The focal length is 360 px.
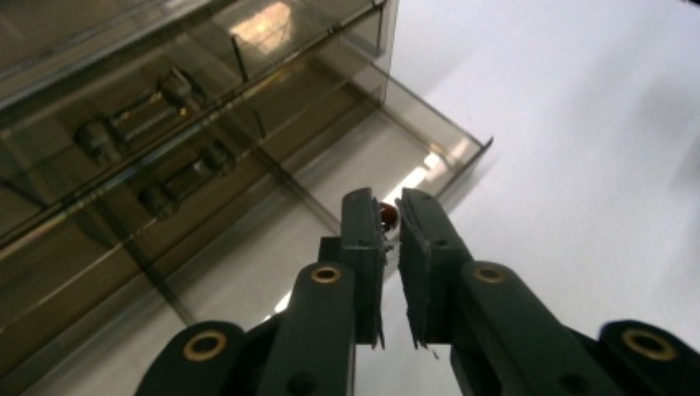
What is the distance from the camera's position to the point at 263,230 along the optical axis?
17.4 cm

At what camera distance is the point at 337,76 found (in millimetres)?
163

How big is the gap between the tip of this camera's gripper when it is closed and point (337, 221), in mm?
66

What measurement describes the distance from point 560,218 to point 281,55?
0.155 m

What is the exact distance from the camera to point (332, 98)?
0.170 m

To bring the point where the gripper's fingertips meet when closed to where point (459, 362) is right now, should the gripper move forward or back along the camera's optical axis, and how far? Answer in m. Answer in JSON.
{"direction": "back", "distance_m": 0.040}

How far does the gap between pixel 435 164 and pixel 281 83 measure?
95mm

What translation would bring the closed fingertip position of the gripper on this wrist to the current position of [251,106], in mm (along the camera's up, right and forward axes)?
(42, -46, 21)

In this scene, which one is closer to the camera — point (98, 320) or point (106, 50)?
point (106, 50)

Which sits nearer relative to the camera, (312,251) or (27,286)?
(27,286)

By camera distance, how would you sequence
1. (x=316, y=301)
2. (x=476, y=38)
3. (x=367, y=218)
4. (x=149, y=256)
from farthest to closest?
(x=476, y=38) → (x=149, y=256) → (x=367, y=218) → (x=316, y=301)

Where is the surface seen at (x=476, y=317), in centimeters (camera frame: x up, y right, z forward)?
(-2.1, 2.3, 6.4)

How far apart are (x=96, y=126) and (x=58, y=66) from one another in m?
0.016

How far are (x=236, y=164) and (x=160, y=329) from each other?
81mm

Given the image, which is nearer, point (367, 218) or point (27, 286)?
point (367, 218)

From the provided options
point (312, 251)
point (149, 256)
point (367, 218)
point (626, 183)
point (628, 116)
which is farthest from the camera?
point (628, 116)

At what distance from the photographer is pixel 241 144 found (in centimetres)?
14.2

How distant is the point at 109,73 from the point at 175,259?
0.094 meters

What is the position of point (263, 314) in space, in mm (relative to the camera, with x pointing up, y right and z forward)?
(-51, -38, 156)

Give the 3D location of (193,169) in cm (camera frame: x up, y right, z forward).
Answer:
(1.1, -5.6, 12.8)

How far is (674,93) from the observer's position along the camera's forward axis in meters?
0.224

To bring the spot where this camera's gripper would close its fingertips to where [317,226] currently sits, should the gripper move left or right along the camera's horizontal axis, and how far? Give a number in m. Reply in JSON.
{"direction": "left", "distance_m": 0.025}

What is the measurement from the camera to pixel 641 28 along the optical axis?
252mm

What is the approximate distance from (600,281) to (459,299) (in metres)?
0.136

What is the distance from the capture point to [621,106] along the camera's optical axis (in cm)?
21.8

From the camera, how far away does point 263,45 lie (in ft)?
0.396

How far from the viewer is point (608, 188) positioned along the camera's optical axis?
19.1cm
